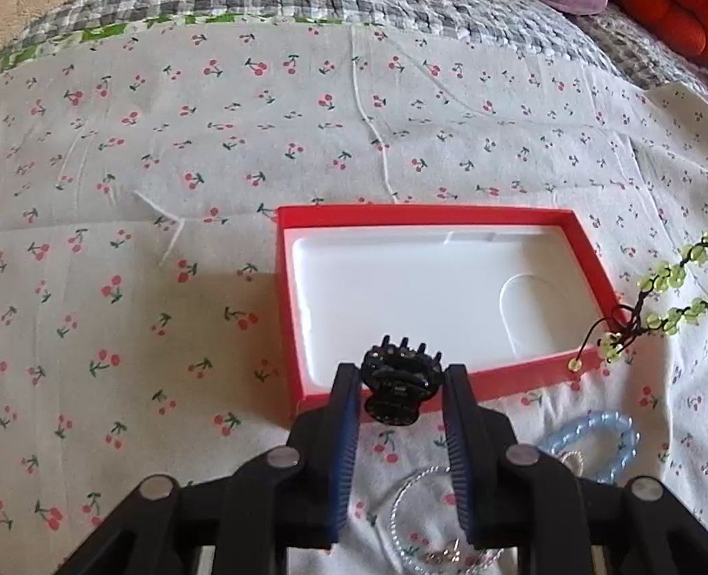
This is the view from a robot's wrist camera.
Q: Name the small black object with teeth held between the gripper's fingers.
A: A hair claw clip
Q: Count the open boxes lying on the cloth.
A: One box
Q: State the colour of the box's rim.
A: The rim of the box is red.
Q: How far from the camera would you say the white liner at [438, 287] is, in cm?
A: Approx. 20.8 cm
